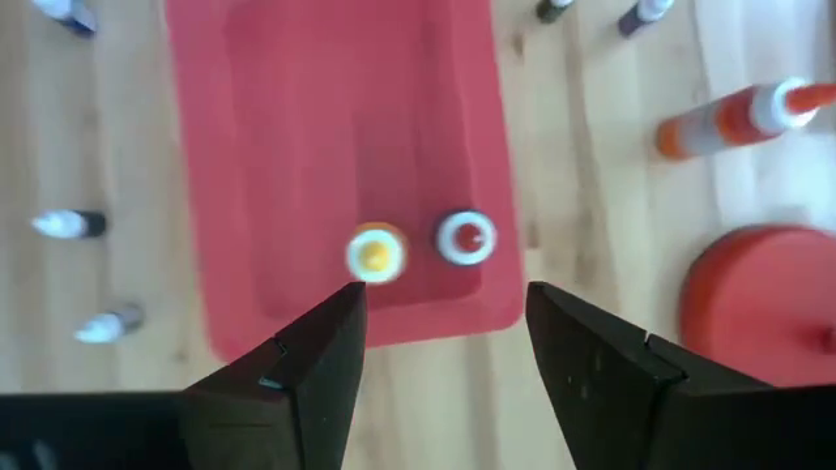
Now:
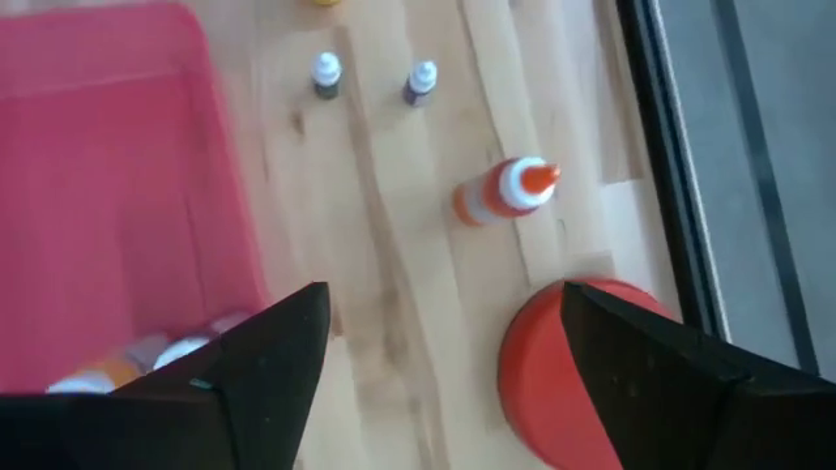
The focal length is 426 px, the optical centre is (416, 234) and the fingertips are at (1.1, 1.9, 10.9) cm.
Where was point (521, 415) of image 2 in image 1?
[705, 338]
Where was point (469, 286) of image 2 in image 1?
[661, 219]
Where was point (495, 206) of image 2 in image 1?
[732, 131]
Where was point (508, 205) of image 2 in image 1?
[755, 128]
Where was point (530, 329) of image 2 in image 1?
[727, 263]
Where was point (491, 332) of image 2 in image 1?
[677, 265]
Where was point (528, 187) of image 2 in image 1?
[793, 107]
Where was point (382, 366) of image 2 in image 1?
[571, 283]
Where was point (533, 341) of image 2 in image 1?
[731, 273]
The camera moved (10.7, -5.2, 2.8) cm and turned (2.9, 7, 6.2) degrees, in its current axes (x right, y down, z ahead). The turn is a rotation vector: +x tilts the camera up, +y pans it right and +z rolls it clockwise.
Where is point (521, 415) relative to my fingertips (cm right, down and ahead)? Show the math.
Match in image 1: (705, 338)
Lens distortion: small
Corrected for the turn = (705, 338) rotated by (-2.9, -7, -6.2) degrees = (647, 325)
Disparity in x = 647 - 521 = 126 px
Pixels from centre = 647 - 416 = 231 px
Depth = (focal length × move right - pixels from centre × move ahead) / disparity = (426 × 10.7 - 231 × 2.8) / 126 = (4558.2 - 646.8) / 126 = 3911.4 / 126 = 31.0 cm
Right of the camera = (x - centre x) × depth / focal length = (521 - 416) × 31.0 / 426 = 7.6 cm
Down from the camera = (y - centre y) × depth / focal length = (415 - 234) × 31.0 / 426 = 13.2 cm
Offset = (right, down, depth) - fingertips = (7.6, 13.2, 31.0) - (1.1, 1.9, 10.9) = (6.5, 11.3, 20.1) cm
Between the fingers? no
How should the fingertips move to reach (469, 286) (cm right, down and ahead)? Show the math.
Match in image 1: (661, 219)
Lens distortion: small
Corrected for the turn = (661, 219) rotated by (-2.9, -7, -6.2) degrees = (594, 219)
Disparity in x = 594 - 469 = 125 px
Pixels from centre = 594 - 416 = 178 px
Depth = (focal length × move right - pixels from centre × move ahead) / disparity = (426 × 10.7 - 178 × 2.8) / 125 = (4558.2 - 498.4) / 125 = 4059.8 / 125 = 32.5 cm
Right of the camera = (x - centre x) × depth / focal length = (469 - 416) × 32.5 / 426 = 4.0 cm
Down from the camera = (y - centre y) × depth / focal length = (286 - 234) × 32.5 / 426 = 4.0 cm
Offset = (right, down, depth) - fingertips = (4.0, 4.0, 32.5) - (1.1, 1.9, 10.9) = (2.9, 2.1, 21.6) cm
Between the fingers? no
